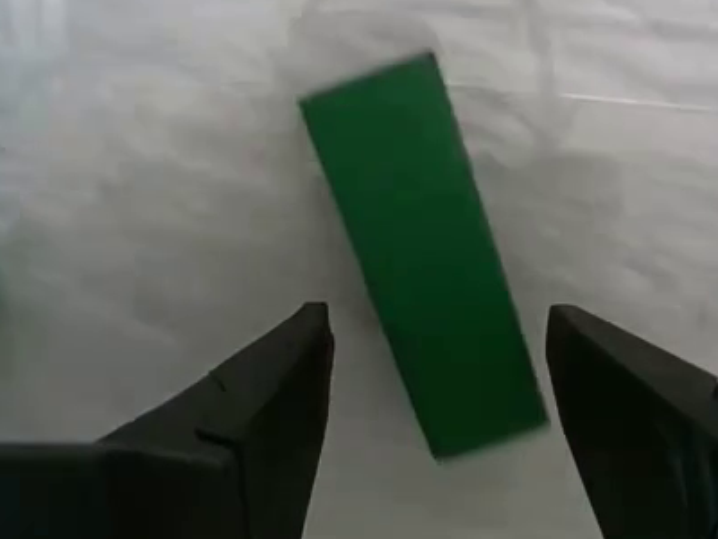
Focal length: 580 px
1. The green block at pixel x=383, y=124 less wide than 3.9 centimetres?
Yep.
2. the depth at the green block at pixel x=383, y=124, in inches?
Roughly 4.1 inches.
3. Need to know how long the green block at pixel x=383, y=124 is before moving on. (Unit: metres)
It comes to about 0.074 metres.
